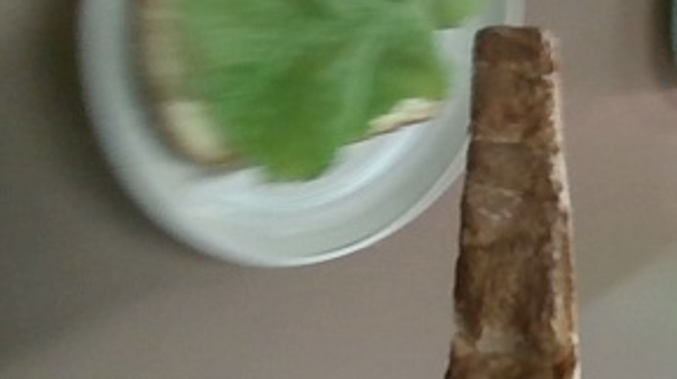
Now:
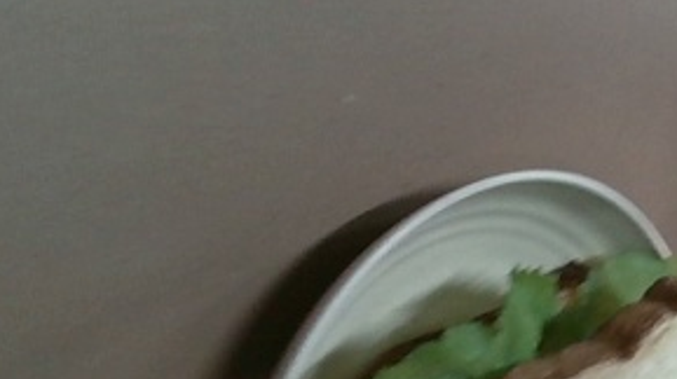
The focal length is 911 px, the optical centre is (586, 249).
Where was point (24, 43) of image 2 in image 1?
out of view
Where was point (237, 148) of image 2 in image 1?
out of view
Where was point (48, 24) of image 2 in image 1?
out of view
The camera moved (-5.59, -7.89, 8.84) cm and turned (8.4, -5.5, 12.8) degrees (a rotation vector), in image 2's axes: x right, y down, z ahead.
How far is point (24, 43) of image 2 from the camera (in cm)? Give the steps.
Same point in image 1: out of view, so can't triangulate
Depth ≈ 19.0 cm
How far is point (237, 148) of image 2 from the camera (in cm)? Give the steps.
Same point in image 1: out of view, so can't triangulate
Depth ≈ 23.0 cm
